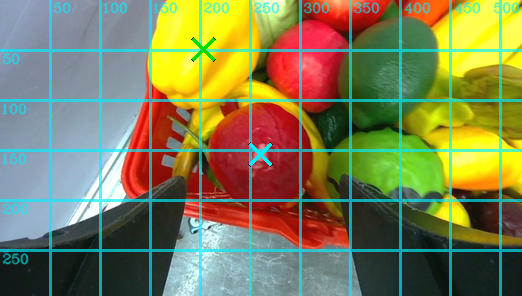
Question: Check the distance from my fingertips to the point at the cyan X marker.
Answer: 20 mm

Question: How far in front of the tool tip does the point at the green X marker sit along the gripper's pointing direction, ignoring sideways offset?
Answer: 81 mm

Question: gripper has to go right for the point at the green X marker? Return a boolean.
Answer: false

